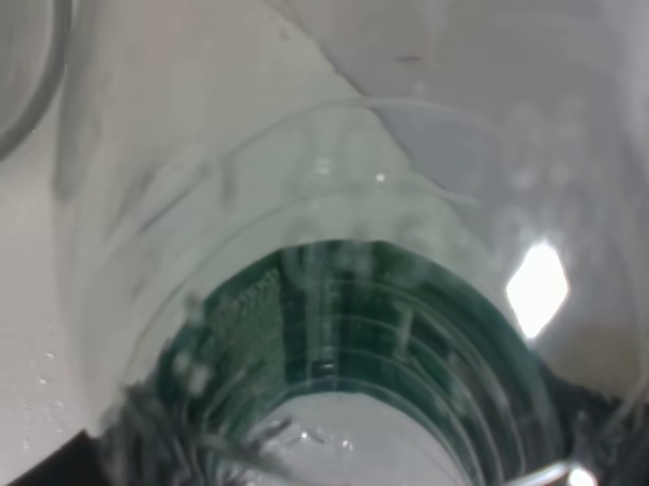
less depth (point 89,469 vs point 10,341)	Point 89,469.
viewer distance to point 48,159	0.205m.
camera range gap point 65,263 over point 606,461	0.121m.
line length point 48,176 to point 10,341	0.056m.
